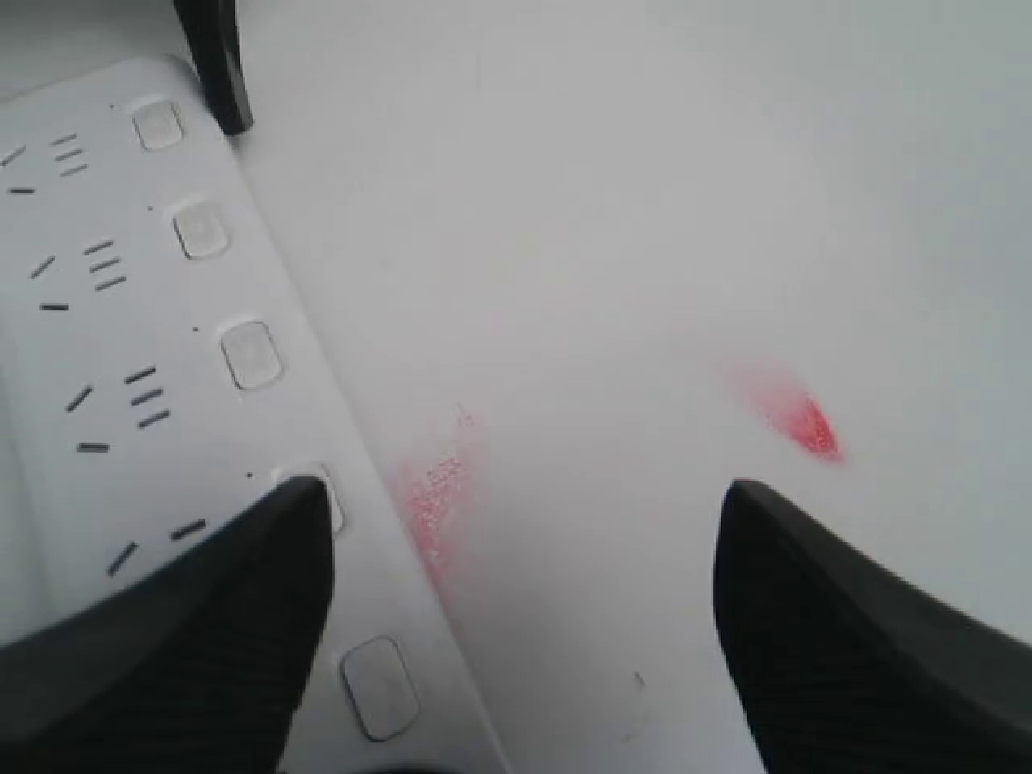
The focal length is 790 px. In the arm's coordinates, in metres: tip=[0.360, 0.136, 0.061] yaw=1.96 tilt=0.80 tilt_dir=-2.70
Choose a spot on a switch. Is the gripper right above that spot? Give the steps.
Switch: at (255, 366)
Going straight down, the gripper lands at: (529, 636)
Gap right in the image ≈ -0.066 m
Gap up in the image ≈ 0.060 m
Image right, in the arm's axes = (cos(yaw), sin(yaw)) = (cos(1.96), sin(1.96)) = (-0.379, 0.925)
Image up, in the arm's axes = (-sin(yaw), cos(yaw)) = (-0.925, -0.379)
Move = gap right · image right + gap up · image up = -0.066 · (-0.379, 0.925) + 0.060 · (-0.925, -0.379) = (-0.030, -0.084) m
New position = tip + move = (0.360, 0.136) + (-0.030, -0.084) = (0.330, 0.052) m
Distance to move = √((-0.030)² + (-0.084)²) = 0.089 m
Lined up (within 0.02 m)? 0.089 ≥ 0.02, so no
